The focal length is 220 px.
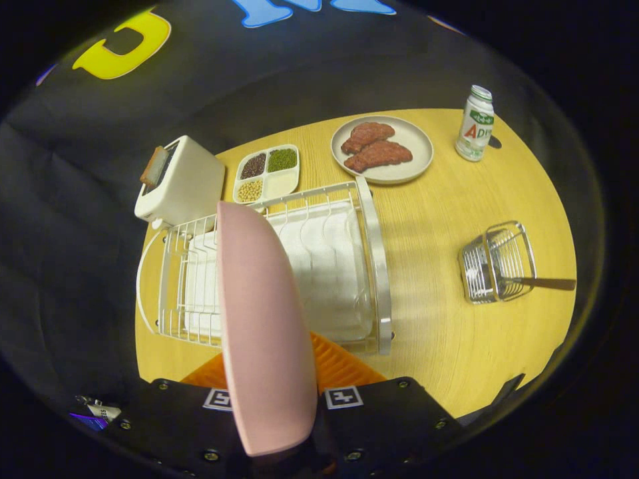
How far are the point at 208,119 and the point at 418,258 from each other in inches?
22.42

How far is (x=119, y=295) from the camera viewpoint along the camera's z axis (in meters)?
0.554

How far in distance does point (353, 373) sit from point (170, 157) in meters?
0.508

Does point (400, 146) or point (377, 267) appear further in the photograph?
point (400, 146)

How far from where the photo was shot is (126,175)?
1.667ft

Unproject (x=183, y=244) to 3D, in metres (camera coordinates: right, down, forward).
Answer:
(-0.307, 0.011, 0.427)

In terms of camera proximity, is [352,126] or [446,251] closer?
[446,251]

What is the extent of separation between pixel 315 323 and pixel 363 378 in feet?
0.797

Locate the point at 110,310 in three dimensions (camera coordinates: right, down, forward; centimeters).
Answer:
(-78.3, 30.9, 49.9)

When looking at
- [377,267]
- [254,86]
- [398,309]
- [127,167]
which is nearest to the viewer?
[377,267]

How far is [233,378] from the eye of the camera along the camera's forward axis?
4.9 centimetres

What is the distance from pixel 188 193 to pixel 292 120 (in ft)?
1.061

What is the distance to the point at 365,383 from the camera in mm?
74

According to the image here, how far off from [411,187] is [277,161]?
0.921ft

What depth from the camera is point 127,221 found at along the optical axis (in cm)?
62.8

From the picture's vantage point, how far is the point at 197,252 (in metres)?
0.421

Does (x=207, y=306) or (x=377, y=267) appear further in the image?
(x=207, y=306)

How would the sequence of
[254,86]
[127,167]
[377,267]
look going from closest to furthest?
1. [377,267]
2. [254,86]
3. [127,167]

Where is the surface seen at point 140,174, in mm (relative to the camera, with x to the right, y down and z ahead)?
(-598, -270, 528)

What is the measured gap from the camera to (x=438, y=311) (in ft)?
0.875

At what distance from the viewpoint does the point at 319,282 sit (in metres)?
0.330

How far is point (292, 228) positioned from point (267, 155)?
0.744 ft

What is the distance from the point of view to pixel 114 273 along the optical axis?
54.9cm
